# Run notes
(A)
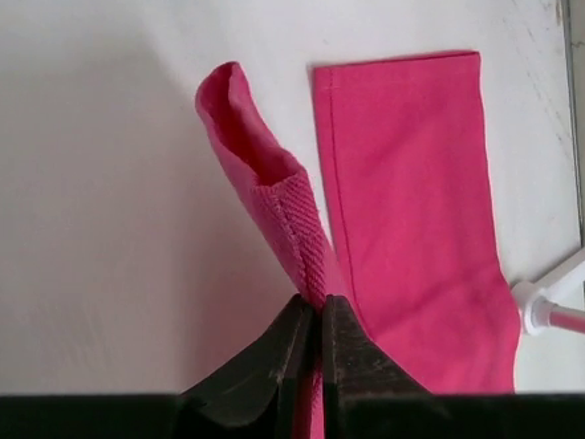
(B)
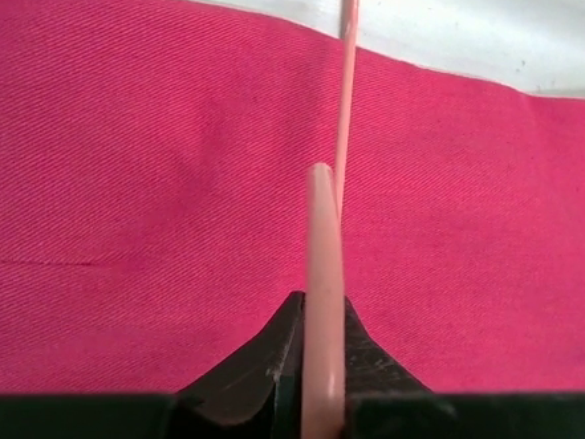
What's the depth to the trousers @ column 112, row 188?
roughly 0.209 meters
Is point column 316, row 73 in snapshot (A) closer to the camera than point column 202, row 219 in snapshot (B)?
nope
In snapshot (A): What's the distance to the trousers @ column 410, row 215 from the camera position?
roughly 0.464 meters
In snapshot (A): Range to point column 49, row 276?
roughly 0.307 meters
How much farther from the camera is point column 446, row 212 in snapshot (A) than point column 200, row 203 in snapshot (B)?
0.273 meters
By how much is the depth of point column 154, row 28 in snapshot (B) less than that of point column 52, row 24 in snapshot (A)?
0.087 meters
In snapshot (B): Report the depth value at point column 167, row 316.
roughly 0.211 meters
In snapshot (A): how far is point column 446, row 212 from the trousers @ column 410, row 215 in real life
roughly 0.050 meters
